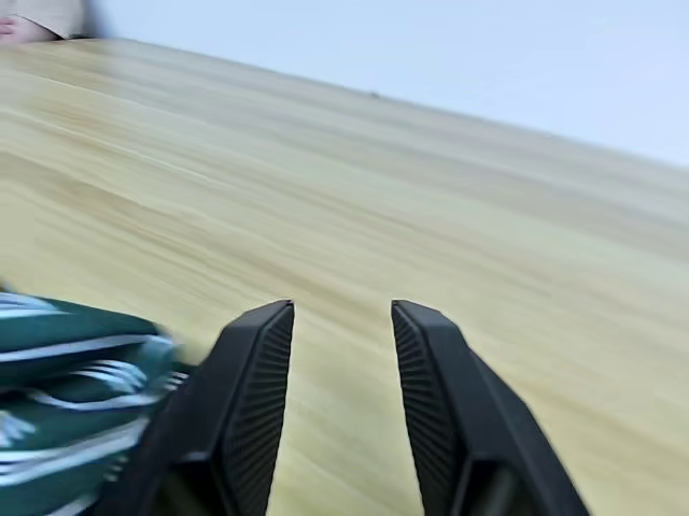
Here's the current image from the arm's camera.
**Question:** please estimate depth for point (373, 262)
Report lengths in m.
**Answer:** Around 0.250 meters.

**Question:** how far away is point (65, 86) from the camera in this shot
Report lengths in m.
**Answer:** Around 0.482 meters.

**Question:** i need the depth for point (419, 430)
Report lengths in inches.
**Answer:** Around 2.8 inches.

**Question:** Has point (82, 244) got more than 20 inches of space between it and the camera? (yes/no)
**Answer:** No.

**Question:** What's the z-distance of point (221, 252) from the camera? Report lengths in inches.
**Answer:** Around 9.4 inches.

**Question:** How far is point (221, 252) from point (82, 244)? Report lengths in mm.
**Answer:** Around 92 millimeters.

